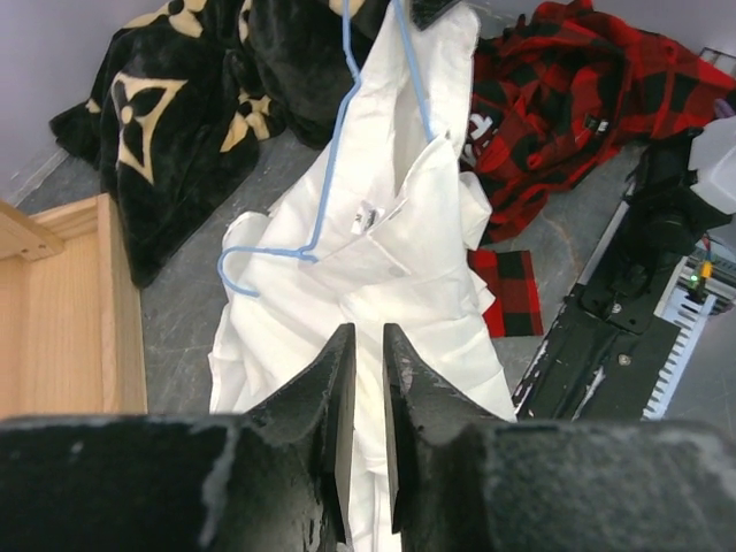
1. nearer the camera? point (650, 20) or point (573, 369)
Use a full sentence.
Of point (650, 20) and point (573, 369), the lower depth value goes to point (573, 369).
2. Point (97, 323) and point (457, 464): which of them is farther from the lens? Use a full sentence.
Looking at point (97, 323) and point (457, 464), the one further back is point (97, 323).
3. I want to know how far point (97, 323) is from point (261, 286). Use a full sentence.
In the real scene, point (97, 323) and point (261, 286) are separated by 24.8 centimetres, point to point.
